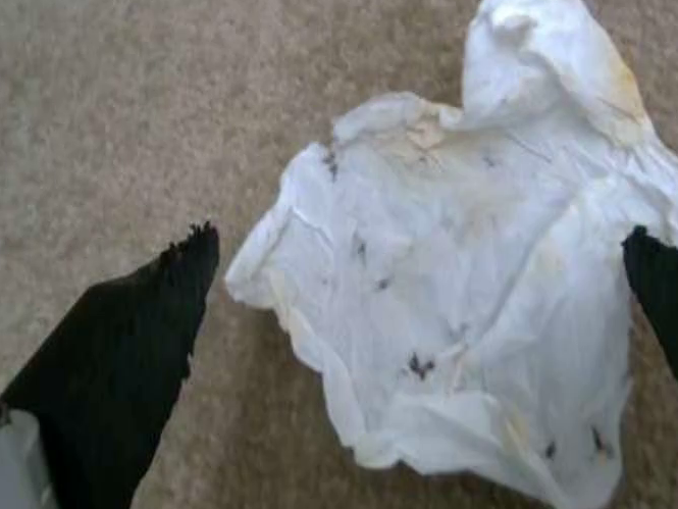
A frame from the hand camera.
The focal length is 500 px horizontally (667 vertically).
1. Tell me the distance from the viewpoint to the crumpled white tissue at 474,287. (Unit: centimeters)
About 12.0 centimeters.
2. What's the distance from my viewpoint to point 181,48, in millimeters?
Roughly 190 millimeters from the viewpoint.
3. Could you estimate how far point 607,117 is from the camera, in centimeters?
About 11.9 centimeters.
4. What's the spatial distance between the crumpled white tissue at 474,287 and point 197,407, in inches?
They're about 3.0 inches apart.
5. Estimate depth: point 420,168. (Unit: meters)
0.133 meters.
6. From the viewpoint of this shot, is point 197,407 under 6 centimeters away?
Nope
